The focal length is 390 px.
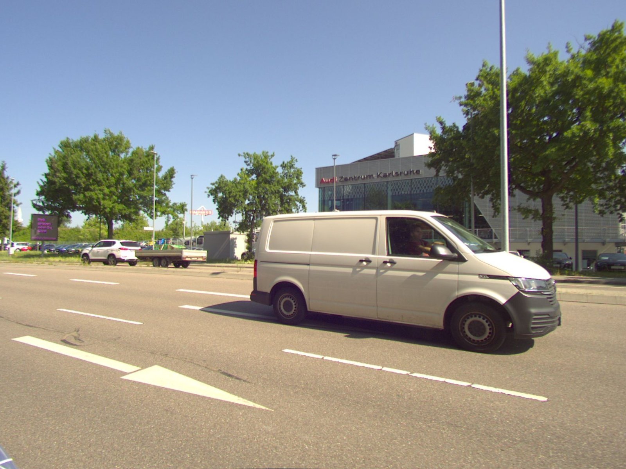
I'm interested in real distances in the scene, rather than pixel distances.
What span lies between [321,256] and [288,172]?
25.9 m

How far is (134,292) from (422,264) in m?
8.52

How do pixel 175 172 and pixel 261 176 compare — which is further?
pixel 175 172

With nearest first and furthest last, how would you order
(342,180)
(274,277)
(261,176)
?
(274,277) < (261,176) < (342,180)

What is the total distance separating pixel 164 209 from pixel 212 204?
17.4m

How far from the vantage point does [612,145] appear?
16.2 m

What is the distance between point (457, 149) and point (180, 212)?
102 ft

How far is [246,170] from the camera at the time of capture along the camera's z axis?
31.1 meters

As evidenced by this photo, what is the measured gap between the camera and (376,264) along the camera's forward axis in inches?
233

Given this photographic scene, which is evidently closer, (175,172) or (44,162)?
(44,162)

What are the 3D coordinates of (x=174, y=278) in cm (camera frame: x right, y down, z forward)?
(-542, 168, 1488)

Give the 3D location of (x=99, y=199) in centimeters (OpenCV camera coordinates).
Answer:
(-2031, -327, 3570)

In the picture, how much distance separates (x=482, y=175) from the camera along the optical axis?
20783 mm

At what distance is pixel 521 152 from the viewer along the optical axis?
65.9 feet

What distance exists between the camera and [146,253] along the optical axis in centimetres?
2373

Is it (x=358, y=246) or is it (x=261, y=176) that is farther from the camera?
(x=261, y=176)

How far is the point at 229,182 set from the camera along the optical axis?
29.6 m

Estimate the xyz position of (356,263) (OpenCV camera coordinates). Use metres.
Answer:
(0.67, 0.43, 6.08)

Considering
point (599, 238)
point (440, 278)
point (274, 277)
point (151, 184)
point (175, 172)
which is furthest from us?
point (175, 172)

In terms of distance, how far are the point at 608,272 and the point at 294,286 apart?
20.3 m

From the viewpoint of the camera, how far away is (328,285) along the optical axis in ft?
20.6

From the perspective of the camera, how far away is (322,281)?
20.8 feet

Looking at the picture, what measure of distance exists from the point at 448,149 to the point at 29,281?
886 inches
